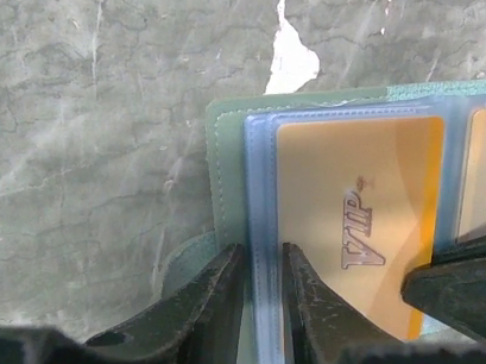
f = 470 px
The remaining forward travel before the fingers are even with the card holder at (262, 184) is 15 mm.
